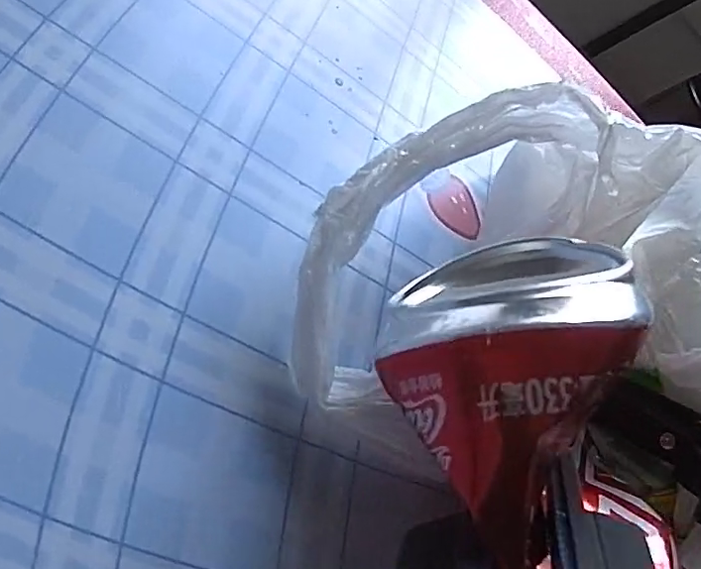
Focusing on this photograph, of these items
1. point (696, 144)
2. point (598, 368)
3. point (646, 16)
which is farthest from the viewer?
point (646, 16)

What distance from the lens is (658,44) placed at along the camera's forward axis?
1149 millimetres

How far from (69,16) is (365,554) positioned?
159 millimetres

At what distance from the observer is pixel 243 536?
125 mm

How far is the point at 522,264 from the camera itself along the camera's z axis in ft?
0.329

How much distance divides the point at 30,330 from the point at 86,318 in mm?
13

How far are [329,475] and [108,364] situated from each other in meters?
0.059

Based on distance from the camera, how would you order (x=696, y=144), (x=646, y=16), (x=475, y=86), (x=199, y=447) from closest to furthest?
(x=199, y=447)
(x=696, y=144)
(x=475, y=86)
(x=646, y=16)

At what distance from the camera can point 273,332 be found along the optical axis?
0.151m

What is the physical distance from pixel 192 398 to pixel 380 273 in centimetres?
6.5

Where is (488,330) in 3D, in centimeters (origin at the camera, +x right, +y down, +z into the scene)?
(2.0, 0.7, 8.7)

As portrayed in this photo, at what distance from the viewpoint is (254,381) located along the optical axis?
0.142m

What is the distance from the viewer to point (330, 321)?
0.139 meters

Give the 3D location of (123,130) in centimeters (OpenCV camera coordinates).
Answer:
(-5.9, -3.8, 14.3)

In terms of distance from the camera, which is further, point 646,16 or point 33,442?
point 646,16

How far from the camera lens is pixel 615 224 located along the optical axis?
146 mm

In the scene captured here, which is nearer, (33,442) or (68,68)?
(33,442)

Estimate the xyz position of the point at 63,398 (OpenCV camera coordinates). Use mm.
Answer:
(-60, 21, 114)

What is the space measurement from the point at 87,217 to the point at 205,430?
2.14 inches

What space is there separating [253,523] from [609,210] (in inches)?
4.56

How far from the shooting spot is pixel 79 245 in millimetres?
127

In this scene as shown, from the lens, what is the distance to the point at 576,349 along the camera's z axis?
8.3 cm

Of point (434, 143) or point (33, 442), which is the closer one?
point (33, 442)
